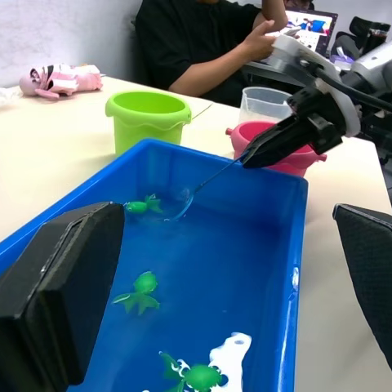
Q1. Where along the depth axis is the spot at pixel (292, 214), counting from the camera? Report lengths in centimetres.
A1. 32.0 cm

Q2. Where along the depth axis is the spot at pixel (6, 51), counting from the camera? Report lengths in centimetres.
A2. 71.0 cm

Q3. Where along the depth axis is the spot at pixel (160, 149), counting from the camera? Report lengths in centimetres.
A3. 38.2 cm

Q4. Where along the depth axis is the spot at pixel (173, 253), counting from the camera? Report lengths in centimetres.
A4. 32.1 cm

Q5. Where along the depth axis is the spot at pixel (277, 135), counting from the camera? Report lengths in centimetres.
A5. 31.3 cm

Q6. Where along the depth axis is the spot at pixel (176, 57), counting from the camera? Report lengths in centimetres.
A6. 90.1 cm

